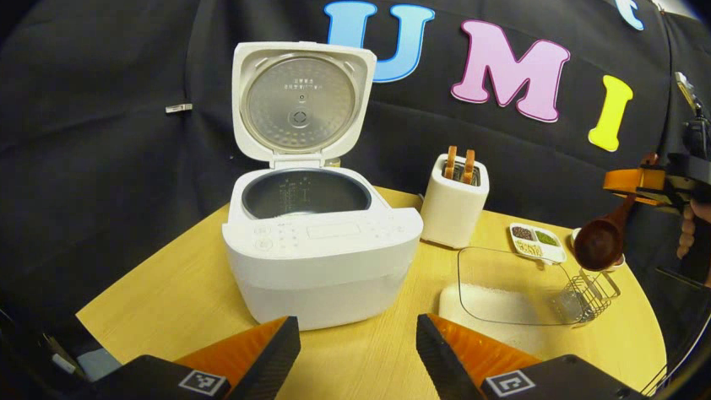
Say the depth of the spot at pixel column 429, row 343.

11.7 cm

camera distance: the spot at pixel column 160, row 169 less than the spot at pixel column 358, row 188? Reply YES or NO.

NO

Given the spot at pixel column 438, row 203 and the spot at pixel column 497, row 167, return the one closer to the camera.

the spot at pixel column 438, row 203

